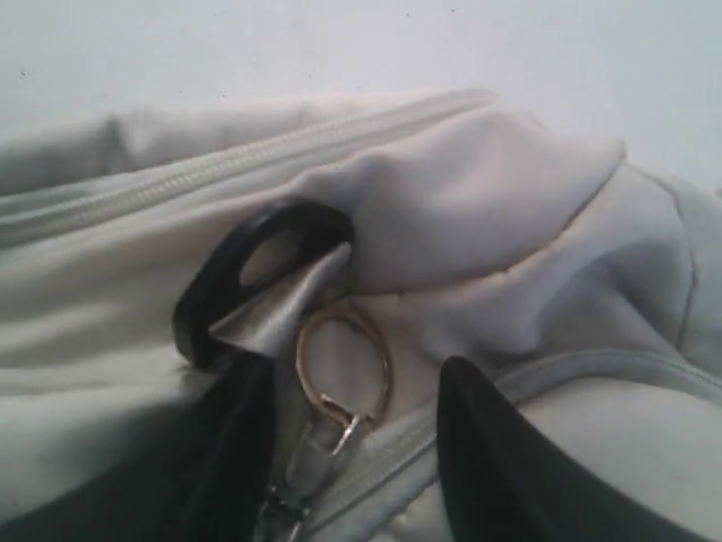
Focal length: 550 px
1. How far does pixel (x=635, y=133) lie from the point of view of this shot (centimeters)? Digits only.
27.8
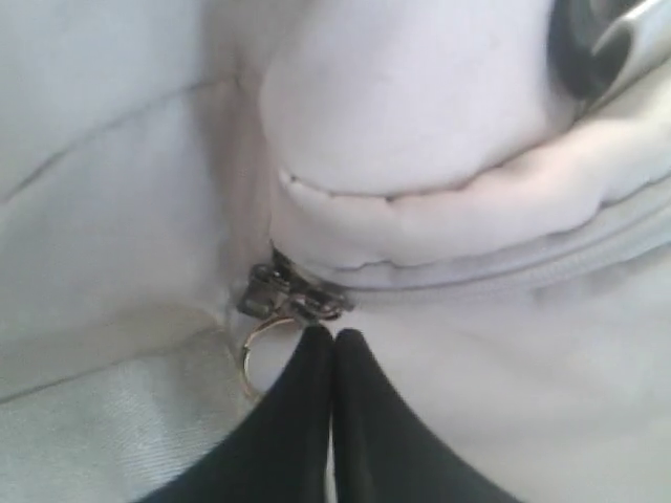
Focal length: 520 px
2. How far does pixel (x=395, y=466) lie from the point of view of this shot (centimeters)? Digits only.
6.7
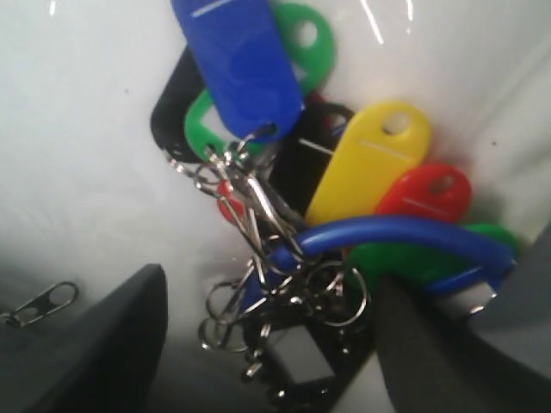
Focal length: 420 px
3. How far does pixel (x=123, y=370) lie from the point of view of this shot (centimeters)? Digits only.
8.9
